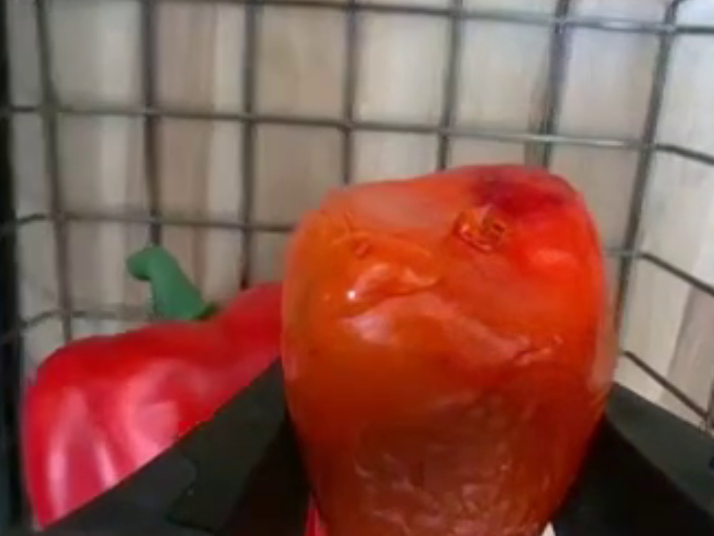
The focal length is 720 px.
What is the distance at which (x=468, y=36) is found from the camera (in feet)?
0.570

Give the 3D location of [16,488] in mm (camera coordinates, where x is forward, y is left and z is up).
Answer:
(212, 101, -65)

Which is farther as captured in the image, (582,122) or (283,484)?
(582,122)

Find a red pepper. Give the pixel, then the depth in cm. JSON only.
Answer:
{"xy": [146, 417], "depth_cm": 13.2}

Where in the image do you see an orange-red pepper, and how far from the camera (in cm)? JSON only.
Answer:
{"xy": [448, 398], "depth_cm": 7.1}

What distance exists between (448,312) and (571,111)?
4.97 inches

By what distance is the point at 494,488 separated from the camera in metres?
0.078

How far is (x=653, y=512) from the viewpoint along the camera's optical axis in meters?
0.067

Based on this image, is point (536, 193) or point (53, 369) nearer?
point (536, 193)

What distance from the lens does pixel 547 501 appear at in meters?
0.081

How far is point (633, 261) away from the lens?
0.625 feet

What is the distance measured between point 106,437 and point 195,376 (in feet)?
0.065

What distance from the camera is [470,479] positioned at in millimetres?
77

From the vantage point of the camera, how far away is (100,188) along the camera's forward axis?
190 mm

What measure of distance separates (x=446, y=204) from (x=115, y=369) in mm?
84

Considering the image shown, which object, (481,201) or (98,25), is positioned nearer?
(481,201)

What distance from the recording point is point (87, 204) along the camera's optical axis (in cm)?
19.2

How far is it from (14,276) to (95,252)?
2.4cm

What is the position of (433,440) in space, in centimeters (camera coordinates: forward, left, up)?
(7.4, -0.8, -1.8)
